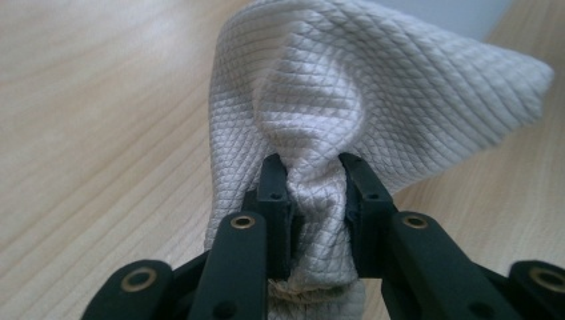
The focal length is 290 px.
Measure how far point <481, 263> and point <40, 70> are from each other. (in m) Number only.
0.283
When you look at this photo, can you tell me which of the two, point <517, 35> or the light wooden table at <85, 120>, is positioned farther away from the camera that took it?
point <517, 35>
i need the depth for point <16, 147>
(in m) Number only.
0.157
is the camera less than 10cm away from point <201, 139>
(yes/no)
no
